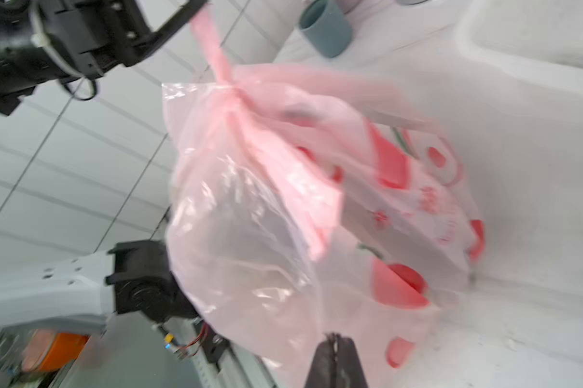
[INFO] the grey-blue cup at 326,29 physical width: 0.07 meters
